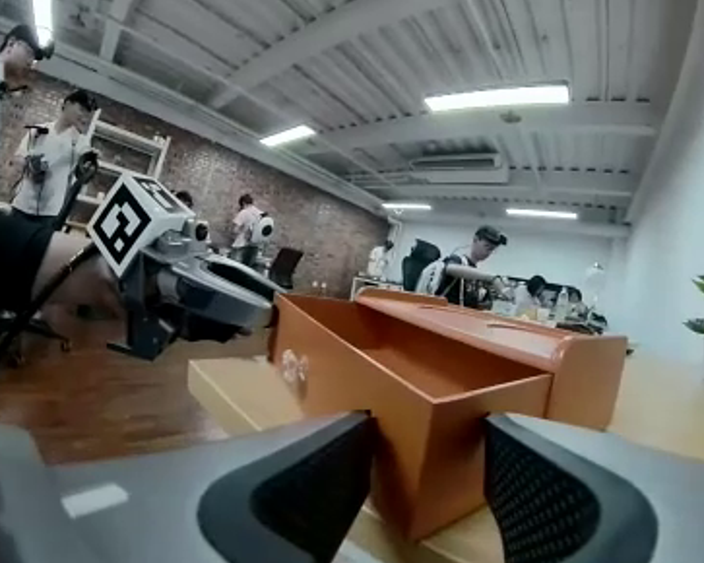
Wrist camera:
As for the surface at (437,121) and the surface at (454,195), the farther away is the surface at (454,195).
Checking the surface at (249,105) against the surface at (344,4), the farther from the camera turns out to be the surface at (249,105).
Seen from the camera, the surface at (423,224) lies at a depth of 5.20 metres.
The depth of the surface at (361,165) is 4.83 metres.
The estimated depth of the surface at (214,212) from the camera is 4.76 metres.
The distance separating the surface at (361,165) and the surface at (344,4) is roughly 2.88 metres.
